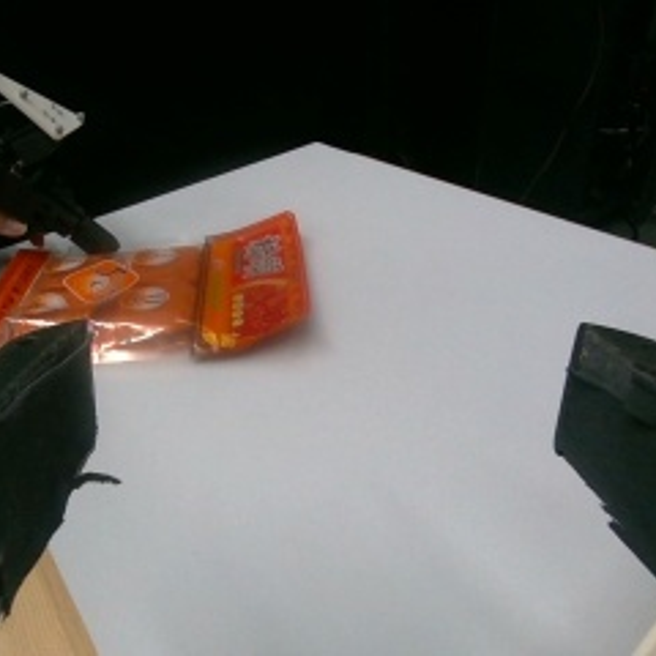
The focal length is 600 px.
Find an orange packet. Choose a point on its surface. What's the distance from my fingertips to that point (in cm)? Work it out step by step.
Where the fingertips would meet: pixel (313, 362), depth ≈ 11.2 cm
Orange packet: pixel (252, 274), depth ≈ 47.9 cm
Ahead = object depth − fingertip depth = 47.9 − 11.2 = 36.7 cm
Right of the fingertips ≈ -2.0 cm
Down from the fingertips ≈ -4.9 cm
Total distance = √(ahead² + right² + down²) = √(36.7² + (-2.0)² + (-4.9)²) = 37.1 cm
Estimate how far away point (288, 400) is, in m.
0.380
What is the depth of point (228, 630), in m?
0.261
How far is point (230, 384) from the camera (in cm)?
39.9
